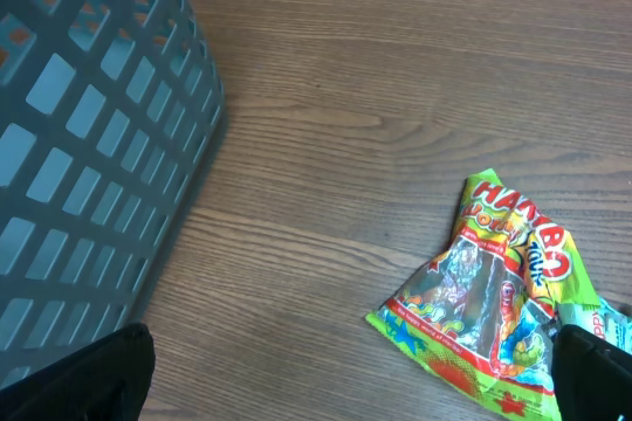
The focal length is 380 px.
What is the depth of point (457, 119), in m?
0.35
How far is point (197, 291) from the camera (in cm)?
32.7
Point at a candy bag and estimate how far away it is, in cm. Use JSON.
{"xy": [467, 317], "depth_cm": 26.7}
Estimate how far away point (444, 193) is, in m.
0.33
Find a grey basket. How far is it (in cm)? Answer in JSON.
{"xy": [97, 97], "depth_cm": 19.8}
